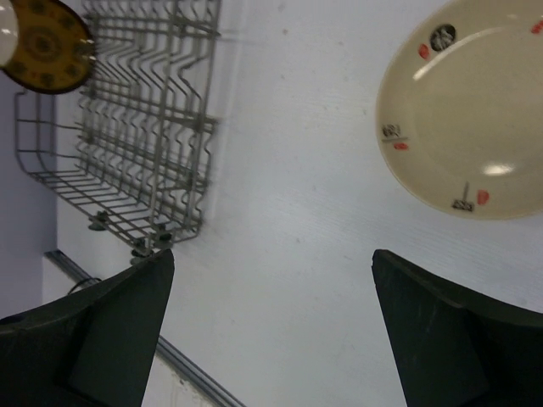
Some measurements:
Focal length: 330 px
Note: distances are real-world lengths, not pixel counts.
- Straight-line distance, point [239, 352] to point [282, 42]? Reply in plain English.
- About 39.6 cm, straight-line.
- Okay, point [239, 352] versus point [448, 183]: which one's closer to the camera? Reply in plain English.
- Point [448, 183] is the nearer one.
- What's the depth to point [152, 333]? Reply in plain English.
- Roughly 12.4 cm.
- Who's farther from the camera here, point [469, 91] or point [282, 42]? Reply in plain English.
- Point [282, 42] is the more distant one.
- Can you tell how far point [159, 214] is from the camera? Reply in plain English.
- Maybe 52.2 cm.
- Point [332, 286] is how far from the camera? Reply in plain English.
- 36.1 cm from the camera.
